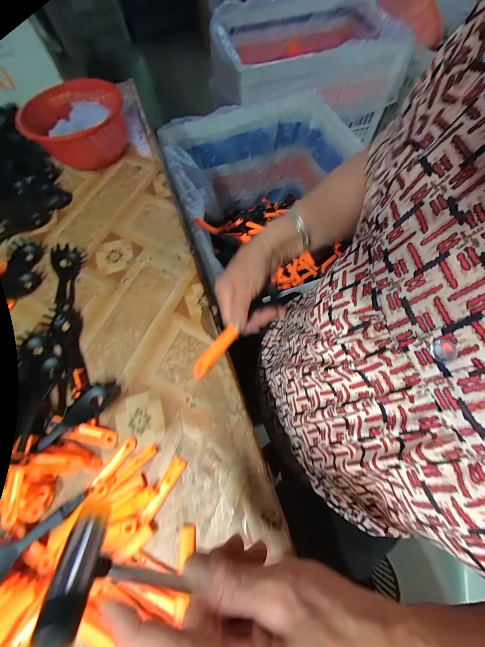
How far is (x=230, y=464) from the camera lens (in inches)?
10.69

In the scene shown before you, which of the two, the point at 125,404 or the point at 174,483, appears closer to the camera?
the point at 174,483

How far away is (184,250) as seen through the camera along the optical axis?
0.396 meters

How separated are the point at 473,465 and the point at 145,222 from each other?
1.582ft

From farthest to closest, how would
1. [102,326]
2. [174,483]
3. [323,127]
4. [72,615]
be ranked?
[323,127] → [102,326] → [174,483] → [72,615]

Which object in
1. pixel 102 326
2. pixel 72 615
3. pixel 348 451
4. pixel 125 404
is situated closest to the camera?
pixel 72 615

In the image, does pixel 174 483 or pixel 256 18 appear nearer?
pixel 174 483

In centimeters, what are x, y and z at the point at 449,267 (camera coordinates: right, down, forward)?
(12.0, -3.3, 14.4)

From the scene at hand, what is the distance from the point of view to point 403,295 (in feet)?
0.546

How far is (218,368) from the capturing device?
1.046ft

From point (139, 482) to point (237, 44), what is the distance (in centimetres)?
242.8

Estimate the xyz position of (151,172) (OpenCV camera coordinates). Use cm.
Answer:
(-17.5, -29.2, 48.0)

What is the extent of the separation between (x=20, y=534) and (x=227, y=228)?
877 mm

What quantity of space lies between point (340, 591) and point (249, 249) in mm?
313

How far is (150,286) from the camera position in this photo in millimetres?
371

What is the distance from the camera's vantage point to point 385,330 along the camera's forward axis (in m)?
0.176

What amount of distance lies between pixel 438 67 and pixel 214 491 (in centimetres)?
41.7

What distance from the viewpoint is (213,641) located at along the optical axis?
4.99 inches

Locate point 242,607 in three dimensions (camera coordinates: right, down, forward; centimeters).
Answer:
(0.0, 15.7, 13.8)

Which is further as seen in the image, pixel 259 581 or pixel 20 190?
pixel 20 190

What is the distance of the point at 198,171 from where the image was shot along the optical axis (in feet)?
3.036

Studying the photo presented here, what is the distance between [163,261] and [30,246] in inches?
8.77

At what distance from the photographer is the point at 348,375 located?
0.209 metres
